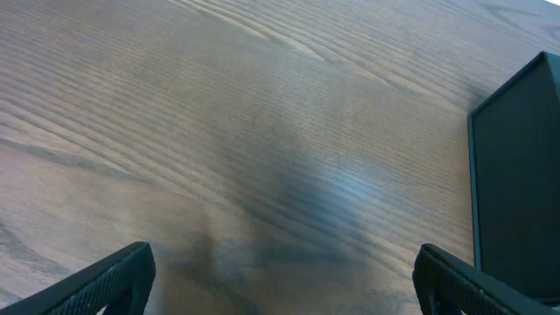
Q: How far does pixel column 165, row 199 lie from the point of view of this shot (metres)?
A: 0.188m
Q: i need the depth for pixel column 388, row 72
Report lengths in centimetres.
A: 29.5cm
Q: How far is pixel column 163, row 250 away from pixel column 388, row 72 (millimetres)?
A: 264mm
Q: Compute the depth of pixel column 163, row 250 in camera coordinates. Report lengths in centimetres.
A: 17.2cm
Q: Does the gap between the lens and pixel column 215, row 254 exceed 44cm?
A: nope
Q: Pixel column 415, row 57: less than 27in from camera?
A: yep
